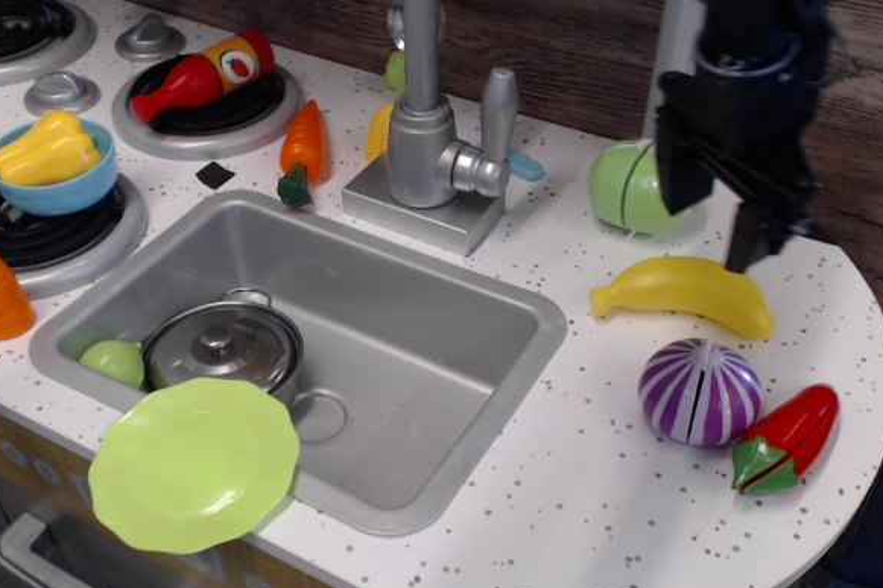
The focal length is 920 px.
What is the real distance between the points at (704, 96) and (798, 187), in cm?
5.7
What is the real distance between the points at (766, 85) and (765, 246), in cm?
8.6
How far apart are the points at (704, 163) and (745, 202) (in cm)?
3.9
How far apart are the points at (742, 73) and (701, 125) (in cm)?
4.9
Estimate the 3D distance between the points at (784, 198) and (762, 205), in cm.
1.0
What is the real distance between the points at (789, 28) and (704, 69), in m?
0.035
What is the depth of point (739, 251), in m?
0.432
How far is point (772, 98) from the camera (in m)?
0.389
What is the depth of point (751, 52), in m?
0.366
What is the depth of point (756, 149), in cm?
40.5
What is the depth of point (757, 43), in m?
0.361
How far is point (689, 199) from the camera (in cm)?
48.0
